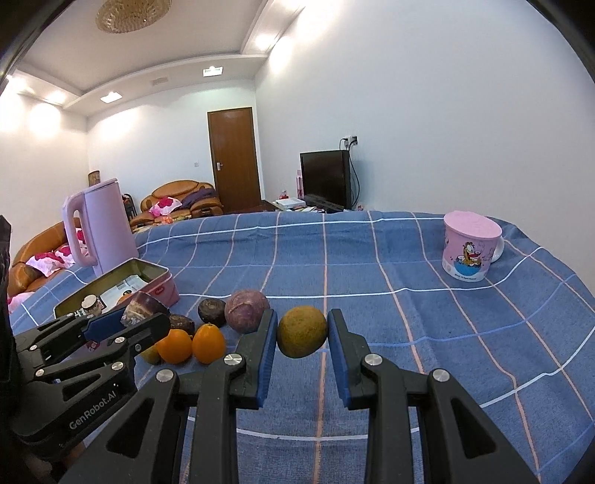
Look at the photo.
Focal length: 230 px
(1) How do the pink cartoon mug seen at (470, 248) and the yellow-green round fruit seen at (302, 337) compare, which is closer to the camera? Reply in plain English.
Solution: Measured from the camera, the closer of the pink cartoon mug seen at (470, 248) and the yellow-green round fruit seen at (302, 337) is the yellow-green round fruit.
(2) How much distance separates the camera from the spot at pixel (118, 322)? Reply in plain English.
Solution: From where the picture was taken, the spot at pixel (118, 322) is about 0.133 meters away.
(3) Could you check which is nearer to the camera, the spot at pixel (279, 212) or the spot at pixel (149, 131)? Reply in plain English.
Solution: In this photo, of the spot at pixel (279, 212) and the spot at pixel (149, 131), the one closer to the camera is the spot at pixel (279, 212).
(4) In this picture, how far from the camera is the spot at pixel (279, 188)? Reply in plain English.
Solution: The distance from the camera to the spot at pixel (279, 188) is 3.481 meters.
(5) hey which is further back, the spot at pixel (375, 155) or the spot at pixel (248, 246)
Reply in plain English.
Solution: Of the spot at pixel (375, 155) and the spot at pixel (248, 246), the one sitting further away is the spot at pixel (375, 155).
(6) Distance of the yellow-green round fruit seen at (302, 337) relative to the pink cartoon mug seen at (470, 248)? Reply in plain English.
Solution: A straight line from the pink cartoon mug seen at (470, 248) to the yellow-green round fruit seen at (302, 337) would be 0.291 meters long.
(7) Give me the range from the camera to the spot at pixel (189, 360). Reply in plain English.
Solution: The camera sees the spot at pixel (189, 360) at a depth of 0.199 meters.
